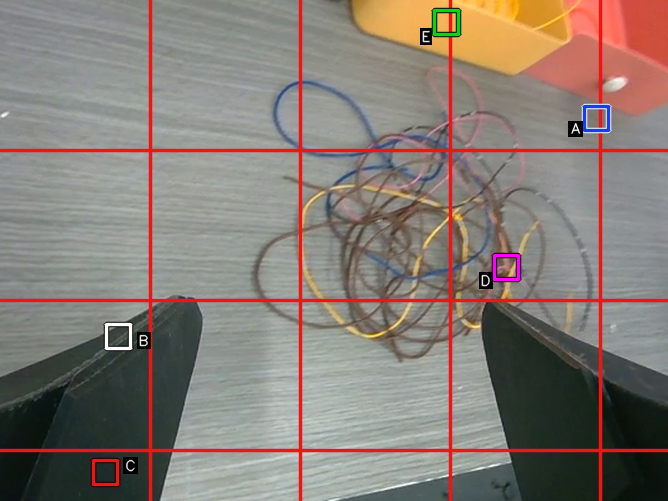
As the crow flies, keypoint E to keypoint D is 19.6cm.
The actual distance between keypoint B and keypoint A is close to 52.9cm.
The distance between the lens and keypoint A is 50.0cm.
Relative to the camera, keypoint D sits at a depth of 39.7cm.
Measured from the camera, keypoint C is 9.3cm away.
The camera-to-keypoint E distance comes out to 36.7cm.
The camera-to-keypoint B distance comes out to 10.8cm.
